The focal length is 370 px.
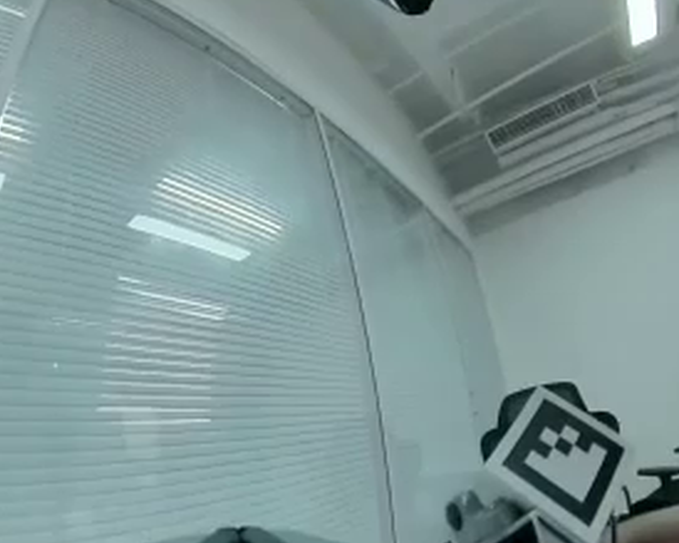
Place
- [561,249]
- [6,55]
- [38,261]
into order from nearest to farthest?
[38,261], [6,55], [561,249]

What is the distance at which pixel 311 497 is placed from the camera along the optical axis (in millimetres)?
746

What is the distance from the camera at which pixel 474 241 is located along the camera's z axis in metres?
3.243

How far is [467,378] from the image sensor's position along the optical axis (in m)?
1.936

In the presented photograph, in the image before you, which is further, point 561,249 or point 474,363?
point 561,249

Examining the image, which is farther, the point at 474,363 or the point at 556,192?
the point at 556,192

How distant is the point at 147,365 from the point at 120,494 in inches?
8.63

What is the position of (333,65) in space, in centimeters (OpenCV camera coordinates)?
(0.7, -113.2, 202.7)

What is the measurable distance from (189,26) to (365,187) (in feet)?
3.039

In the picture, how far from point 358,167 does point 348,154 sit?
0.242 ft

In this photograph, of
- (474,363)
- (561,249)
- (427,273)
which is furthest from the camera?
(561,249)

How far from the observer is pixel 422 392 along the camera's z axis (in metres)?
1.398

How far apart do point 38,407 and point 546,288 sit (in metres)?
3.160

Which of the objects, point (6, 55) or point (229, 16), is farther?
point (229, 16)

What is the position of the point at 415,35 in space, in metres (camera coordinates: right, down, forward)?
(0.532, -1.494, 2.334)

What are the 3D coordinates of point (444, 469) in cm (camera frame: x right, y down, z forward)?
(44.5, 75.1, 136.6)

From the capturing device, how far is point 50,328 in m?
0.439

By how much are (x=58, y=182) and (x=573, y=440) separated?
74.9cm

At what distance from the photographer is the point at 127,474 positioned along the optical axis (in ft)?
1.469

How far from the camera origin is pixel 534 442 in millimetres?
185

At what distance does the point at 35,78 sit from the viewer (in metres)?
0.568

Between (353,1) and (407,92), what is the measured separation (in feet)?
2.794

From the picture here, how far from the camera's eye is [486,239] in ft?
10.475
